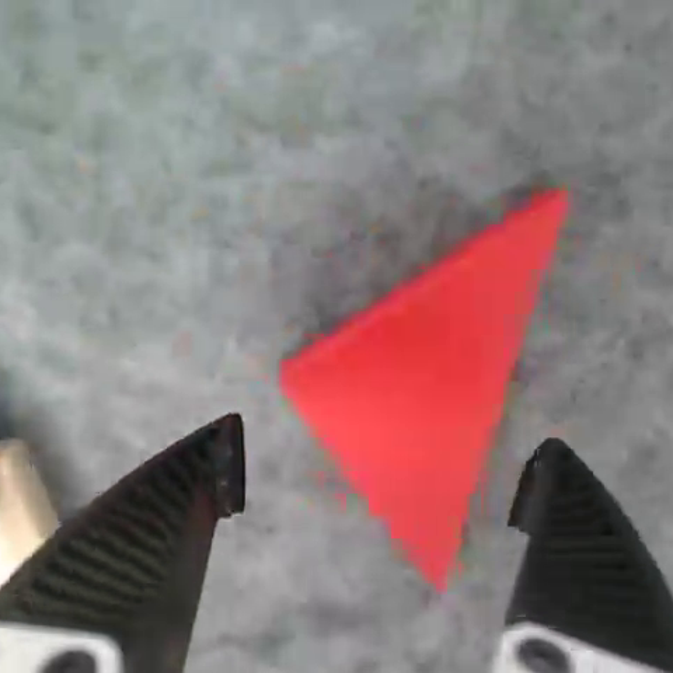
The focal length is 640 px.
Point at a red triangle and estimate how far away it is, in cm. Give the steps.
Pixel: (426, 365)
Edge pixels: (328, 335), (504, 391)
Size in the image = sqrt((504 - 328)^2 + (391 - 335)^2) = 185 px
Real size: about 3.9 cm
Distance = focal length * real size / size in the image = 640 * 3.9 / 185 = 13.5 cm
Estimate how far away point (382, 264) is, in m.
0.135
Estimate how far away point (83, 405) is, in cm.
14.7
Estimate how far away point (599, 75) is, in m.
0.122
